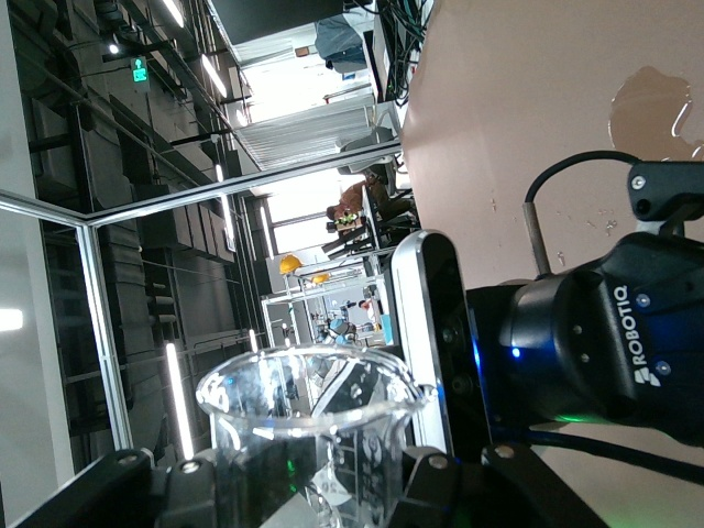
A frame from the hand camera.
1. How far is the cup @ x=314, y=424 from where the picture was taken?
10.0 cm.
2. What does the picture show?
A sideways view from a robot's wrist shows a clear container near the dark gripper, a Robotiq device, a tabletop with a spill, and a workshop-like room behind.
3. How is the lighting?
The room is lit by bright ceiling tubes and windows that look washed out, while the ceiling area is dark.
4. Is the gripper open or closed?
The gripper's fingers are apart, with a clear container between or just beyond them.
